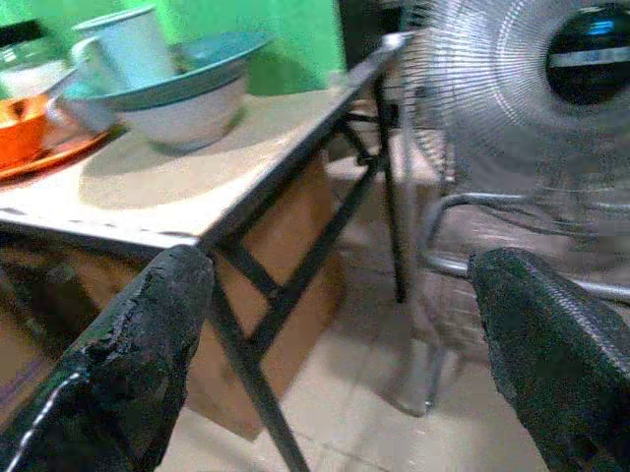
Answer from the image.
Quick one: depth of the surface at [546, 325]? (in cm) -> 6.8
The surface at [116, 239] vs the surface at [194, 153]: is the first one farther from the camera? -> no
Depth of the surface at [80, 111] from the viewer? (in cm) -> 47.8
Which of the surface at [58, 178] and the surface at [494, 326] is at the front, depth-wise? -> surface at [494, 326]
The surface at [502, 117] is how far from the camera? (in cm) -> 48.6
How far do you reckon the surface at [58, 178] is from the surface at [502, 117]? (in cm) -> 51.8
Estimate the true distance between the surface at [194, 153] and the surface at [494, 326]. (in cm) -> 37.4
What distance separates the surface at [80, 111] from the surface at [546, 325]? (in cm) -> 54.7
